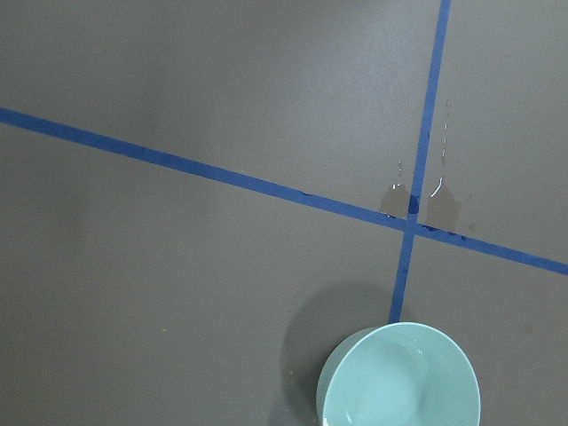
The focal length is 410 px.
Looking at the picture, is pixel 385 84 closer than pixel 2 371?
No

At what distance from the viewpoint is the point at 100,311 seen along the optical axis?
273 millimetres

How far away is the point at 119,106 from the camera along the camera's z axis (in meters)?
0.287

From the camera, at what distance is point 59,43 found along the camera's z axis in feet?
0.920

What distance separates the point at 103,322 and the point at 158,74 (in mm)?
177

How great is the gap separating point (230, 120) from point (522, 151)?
267mm

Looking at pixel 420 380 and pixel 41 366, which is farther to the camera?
pixel 420 380

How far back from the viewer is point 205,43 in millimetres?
307

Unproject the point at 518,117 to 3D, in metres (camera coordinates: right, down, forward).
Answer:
(0.216, -0.090, 0.378)

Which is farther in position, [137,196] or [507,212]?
[507,212]

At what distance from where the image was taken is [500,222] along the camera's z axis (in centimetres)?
36.3

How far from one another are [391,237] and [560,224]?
0.573 feet

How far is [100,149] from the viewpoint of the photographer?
28.2 cm

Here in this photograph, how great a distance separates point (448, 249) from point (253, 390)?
0.635 ft

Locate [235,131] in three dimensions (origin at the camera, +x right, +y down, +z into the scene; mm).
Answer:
(-36, -62, 308)

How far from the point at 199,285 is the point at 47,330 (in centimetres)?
9.9

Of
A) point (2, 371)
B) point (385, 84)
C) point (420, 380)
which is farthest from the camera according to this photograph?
point (385, 84)

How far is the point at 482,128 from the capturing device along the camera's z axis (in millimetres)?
366

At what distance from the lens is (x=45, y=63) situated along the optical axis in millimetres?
277

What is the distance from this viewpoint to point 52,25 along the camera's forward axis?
11.05 inches

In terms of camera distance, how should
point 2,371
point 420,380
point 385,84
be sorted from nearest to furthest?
1. point 2,371
2. point 420,380
3. point 385,84

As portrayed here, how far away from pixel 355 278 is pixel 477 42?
24.5 centimetres

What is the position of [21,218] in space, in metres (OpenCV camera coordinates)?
(-0.170, 0.003, 0.266)
